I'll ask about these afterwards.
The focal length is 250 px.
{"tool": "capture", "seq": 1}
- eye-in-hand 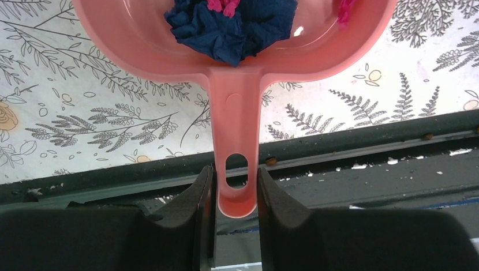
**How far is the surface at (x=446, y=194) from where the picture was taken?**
21.1 centimeters

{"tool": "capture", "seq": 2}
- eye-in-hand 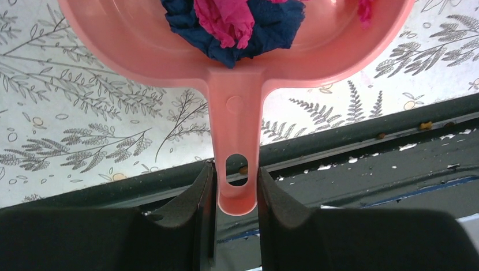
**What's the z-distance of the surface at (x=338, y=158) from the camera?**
21.4 centimeters

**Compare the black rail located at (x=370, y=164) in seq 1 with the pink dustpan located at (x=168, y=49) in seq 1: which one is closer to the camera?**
The pink dustpan

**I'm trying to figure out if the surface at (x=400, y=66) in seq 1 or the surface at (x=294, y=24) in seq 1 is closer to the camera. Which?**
The surface at (x=294, y=24) in seq 1

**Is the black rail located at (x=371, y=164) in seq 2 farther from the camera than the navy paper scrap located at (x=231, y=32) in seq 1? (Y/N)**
Y

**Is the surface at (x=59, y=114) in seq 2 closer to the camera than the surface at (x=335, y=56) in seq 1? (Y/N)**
N

